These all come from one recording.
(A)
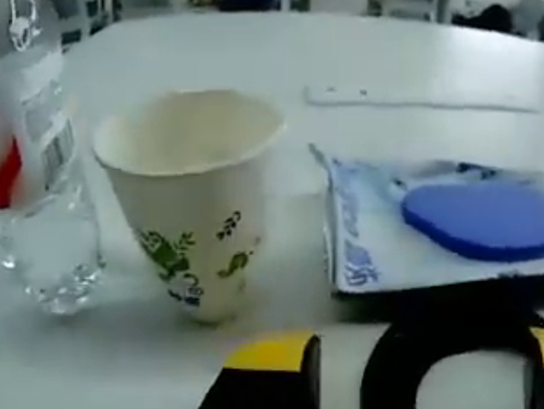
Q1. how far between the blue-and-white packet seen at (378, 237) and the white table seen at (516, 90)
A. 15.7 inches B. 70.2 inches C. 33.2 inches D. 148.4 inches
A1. A

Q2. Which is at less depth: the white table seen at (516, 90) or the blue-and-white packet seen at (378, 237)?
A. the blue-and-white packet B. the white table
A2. A

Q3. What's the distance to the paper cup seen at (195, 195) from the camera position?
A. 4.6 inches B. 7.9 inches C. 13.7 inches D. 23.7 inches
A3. A

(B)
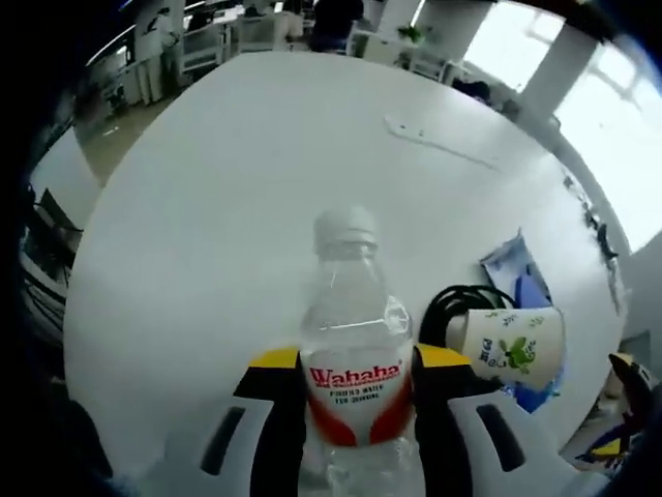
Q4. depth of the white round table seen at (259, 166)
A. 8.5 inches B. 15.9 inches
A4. A

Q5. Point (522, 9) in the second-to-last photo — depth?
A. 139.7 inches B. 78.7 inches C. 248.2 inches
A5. B

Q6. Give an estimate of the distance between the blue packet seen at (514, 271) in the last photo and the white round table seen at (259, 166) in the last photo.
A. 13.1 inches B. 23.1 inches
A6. A

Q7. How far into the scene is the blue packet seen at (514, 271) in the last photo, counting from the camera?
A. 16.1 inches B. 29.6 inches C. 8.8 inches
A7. C

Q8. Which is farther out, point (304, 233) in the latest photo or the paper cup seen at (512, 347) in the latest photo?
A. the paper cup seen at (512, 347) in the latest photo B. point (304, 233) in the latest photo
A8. B

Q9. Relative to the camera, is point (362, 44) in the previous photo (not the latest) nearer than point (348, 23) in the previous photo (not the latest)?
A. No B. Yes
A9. B

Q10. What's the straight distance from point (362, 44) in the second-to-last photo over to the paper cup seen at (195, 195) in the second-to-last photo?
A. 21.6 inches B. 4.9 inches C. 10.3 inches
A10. A

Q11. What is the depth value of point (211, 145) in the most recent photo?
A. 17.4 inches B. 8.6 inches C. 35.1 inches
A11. B

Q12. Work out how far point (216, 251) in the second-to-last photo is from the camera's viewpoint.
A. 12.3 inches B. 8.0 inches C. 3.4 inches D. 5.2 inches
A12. D

